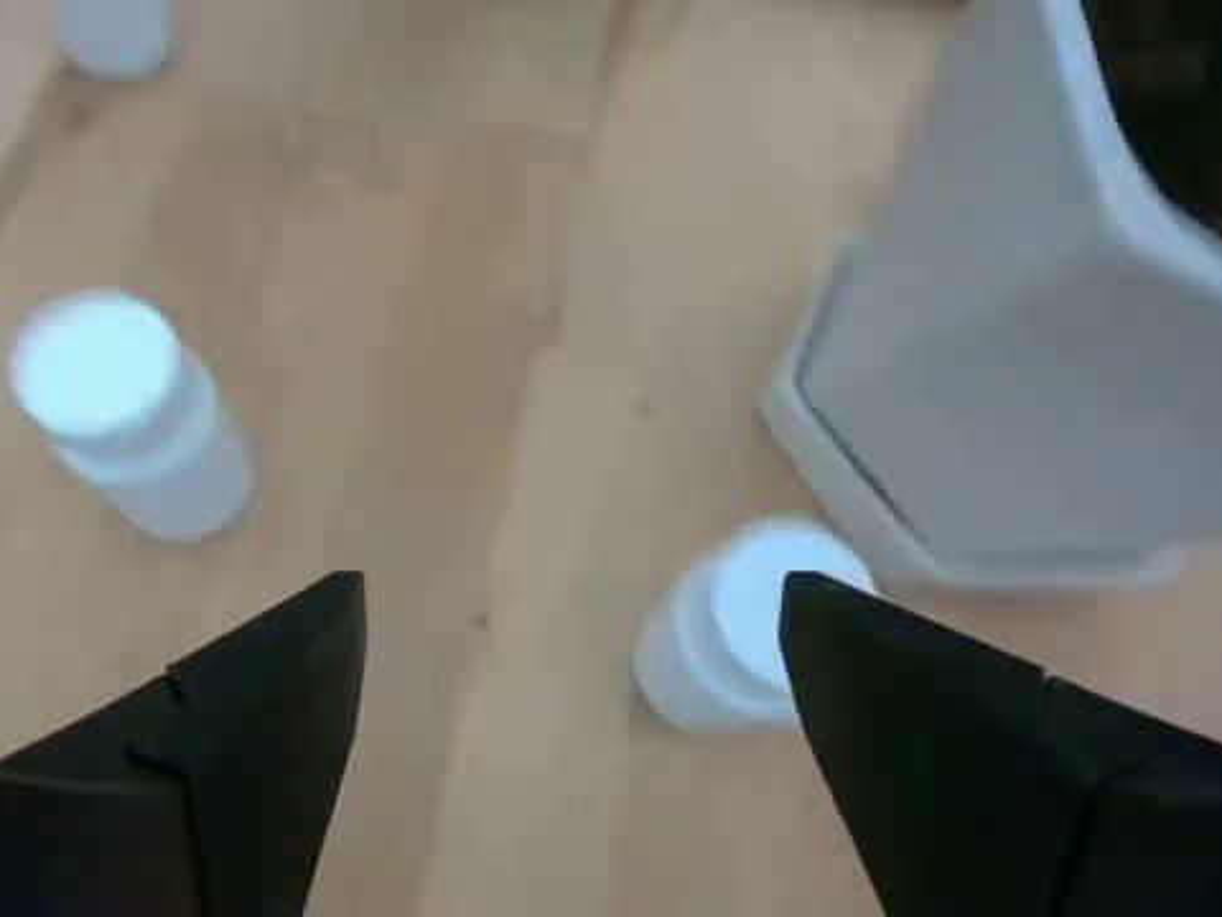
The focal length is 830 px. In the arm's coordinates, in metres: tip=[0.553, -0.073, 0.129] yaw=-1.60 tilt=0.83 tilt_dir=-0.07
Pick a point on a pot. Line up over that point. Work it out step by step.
Pot: at (1098, 370)
Where the gripper would land: (508, 742)
Offset right in the image: about 0.096 m
Offset up in the image: about 0.047 m
Image right, in the arm's axes = (cos(yaw), sin(yaw)) = (cos(-1.60), sin(-1.60)) = (-0.029, -1.000)
Image up, in the arm's axes = (-sin(yaw), cos(yaw)) = (1.000, -0.029)
Move = offset right * image right + offset up * image up = 0.096 * (-0.029, -1.000) + 0.047 * (1.000, -0.029) = (0.044, -0.097) m
Goal = tip + move = (0.553, -0.073) + (0.044, -0.097) = (0.597, -0.170) m
Distance to move = sqrt(0.044^2 + (-0.097)^2) = 0.107 m
Lined up before moving (within 0.02 m)? 0.107 >= 0.02, so no
